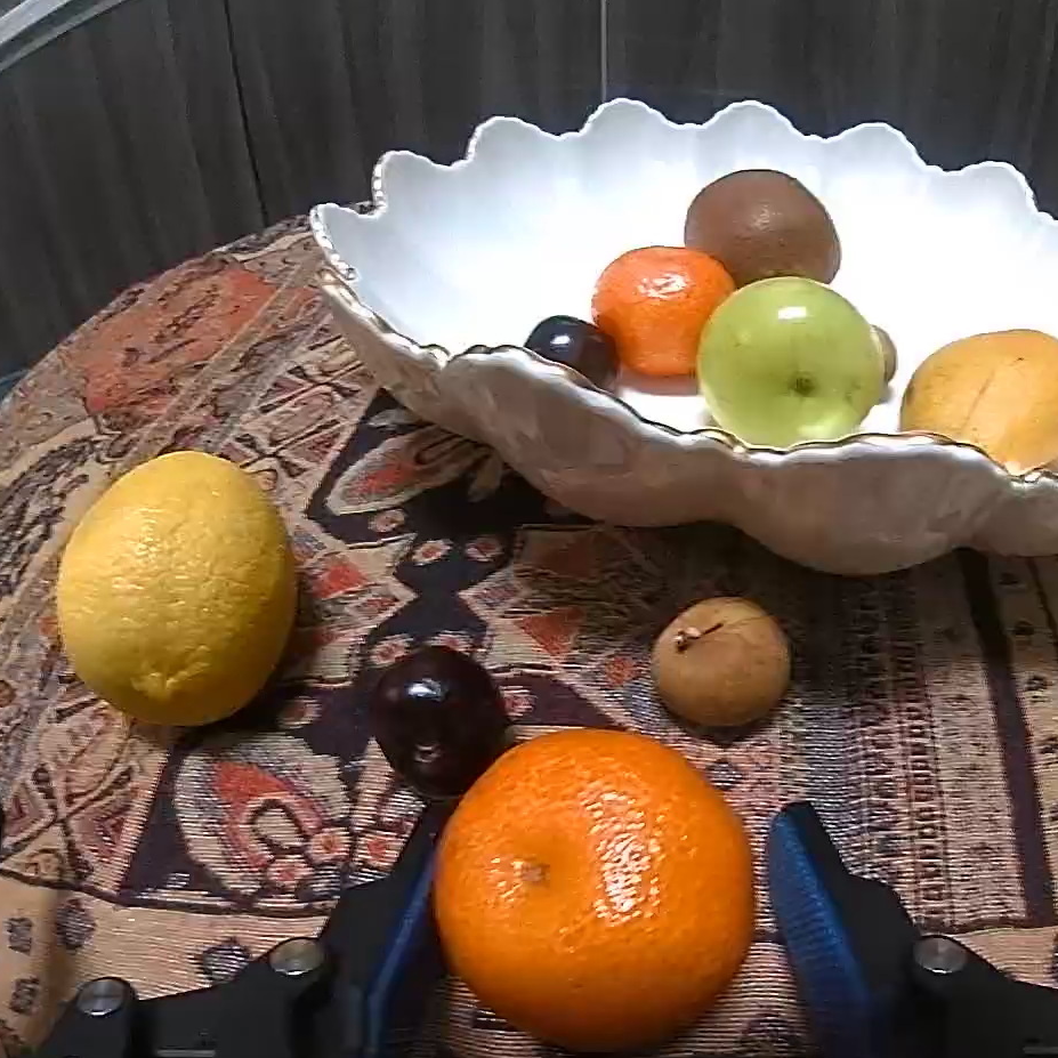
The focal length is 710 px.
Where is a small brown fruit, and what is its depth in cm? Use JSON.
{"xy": [721, 655], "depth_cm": 12.7}
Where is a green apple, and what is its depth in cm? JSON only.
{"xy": [791, 362], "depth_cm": 15.5}
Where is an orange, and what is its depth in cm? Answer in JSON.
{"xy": [595, 897], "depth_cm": 8.4}
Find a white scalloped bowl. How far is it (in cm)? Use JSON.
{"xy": [436, 279], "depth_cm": 20.8}
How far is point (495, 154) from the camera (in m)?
0.236
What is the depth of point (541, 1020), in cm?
8.4
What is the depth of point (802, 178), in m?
0.268
